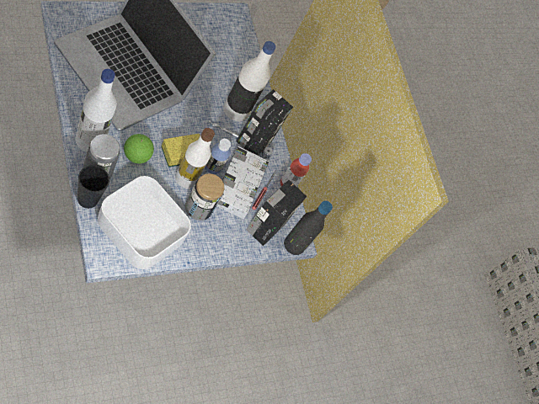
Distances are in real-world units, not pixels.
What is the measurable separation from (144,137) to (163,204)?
17.8 cm

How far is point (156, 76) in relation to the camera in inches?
94.19

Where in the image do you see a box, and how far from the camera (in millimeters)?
(264, 123), 2264 millimeters

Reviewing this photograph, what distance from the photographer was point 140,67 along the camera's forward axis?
7.839 ft

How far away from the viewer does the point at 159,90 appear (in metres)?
2.375

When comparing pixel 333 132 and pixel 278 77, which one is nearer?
pixel 333 132

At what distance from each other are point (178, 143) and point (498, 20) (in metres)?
2.114

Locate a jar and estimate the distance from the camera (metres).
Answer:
(103, 152), 2.105 metres

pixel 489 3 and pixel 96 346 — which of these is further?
pixel 489 3

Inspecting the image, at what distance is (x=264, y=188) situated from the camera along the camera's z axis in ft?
7.683

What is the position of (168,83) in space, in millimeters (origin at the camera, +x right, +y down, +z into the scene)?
(-278, -324, 2395)

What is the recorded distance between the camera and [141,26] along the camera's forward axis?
2401mm

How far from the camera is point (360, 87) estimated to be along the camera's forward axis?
2488mm

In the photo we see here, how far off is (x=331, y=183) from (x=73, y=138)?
0.839 m

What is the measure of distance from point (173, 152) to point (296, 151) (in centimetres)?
74.1

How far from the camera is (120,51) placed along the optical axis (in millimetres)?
2392

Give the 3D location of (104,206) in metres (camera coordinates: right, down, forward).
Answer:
(-0.407, 0.011, 2.160)

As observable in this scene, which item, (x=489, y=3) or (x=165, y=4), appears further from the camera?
(x=489, y=3)

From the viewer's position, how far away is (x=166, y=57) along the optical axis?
2.374 meters
